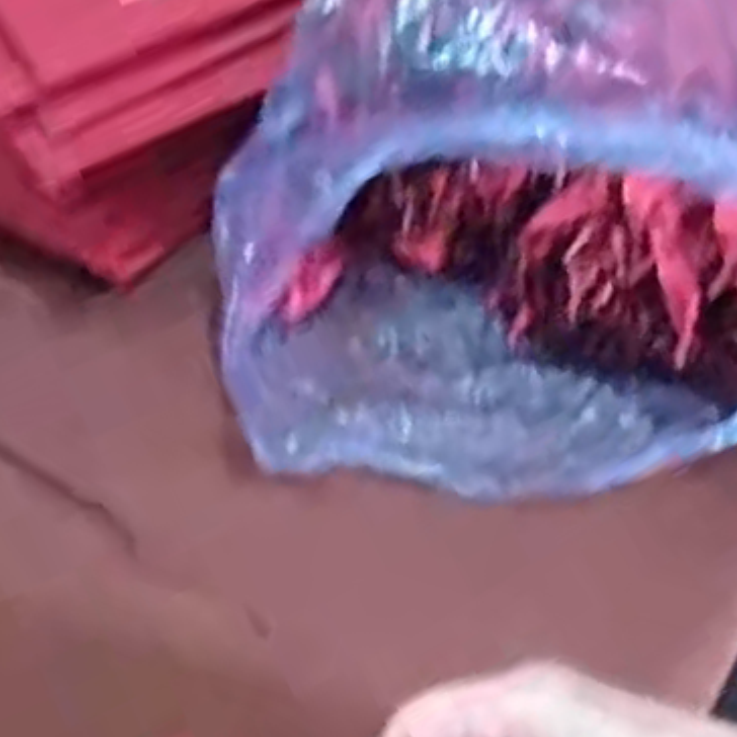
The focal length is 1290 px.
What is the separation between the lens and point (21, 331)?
58.3 centimetres

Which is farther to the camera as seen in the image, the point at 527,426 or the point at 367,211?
the point at 367,211

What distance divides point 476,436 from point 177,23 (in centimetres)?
22.0

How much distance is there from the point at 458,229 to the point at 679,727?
0.264m

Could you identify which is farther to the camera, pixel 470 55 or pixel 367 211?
pixel 367 211

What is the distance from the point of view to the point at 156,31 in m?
0.568

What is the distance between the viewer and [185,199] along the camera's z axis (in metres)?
0.589

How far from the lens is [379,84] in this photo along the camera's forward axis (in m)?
0.531

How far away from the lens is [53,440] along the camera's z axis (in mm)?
555

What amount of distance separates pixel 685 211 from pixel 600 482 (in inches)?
4.40

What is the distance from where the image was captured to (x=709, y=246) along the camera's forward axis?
487 mm

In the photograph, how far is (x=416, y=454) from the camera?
1.699 ft

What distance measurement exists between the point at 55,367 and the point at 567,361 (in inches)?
8.66

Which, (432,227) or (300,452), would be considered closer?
(300,452)

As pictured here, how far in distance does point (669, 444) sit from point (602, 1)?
7.29 inches

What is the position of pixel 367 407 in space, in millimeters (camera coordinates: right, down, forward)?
(0, 16, 533)

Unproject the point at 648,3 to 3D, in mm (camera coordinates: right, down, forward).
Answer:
(118, -153, 541)

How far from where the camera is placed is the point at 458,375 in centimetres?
54.6

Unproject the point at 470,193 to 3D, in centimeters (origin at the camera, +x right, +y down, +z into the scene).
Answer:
(4.3, -7.4, 54.6)

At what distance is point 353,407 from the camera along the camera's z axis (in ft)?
1.748

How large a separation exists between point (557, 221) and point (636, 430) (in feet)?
0.302
